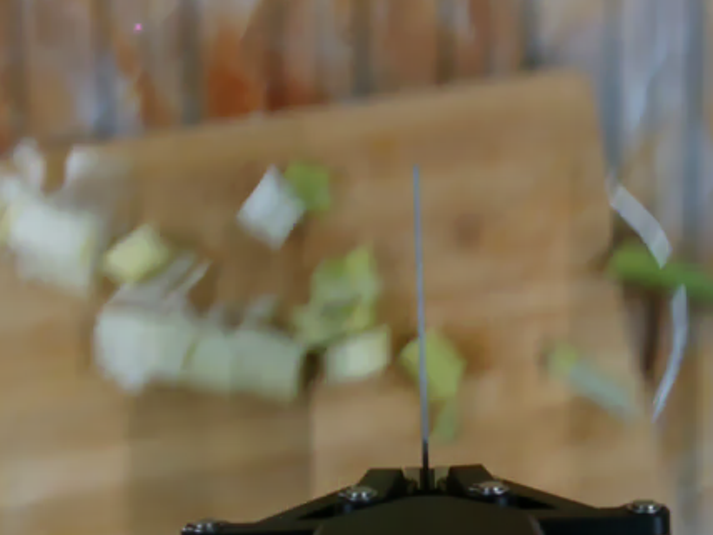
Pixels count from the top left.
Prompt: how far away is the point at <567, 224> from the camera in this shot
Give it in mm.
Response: 325mm from the camera.

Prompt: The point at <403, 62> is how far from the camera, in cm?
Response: 33.3cm or so.

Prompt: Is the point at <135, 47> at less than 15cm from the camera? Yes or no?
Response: No.

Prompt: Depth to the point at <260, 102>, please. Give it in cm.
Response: Roughly 33.4cm.

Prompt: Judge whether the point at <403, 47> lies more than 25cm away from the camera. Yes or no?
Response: Yes.

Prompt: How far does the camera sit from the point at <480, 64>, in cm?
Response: About 33.3cm from the camera.

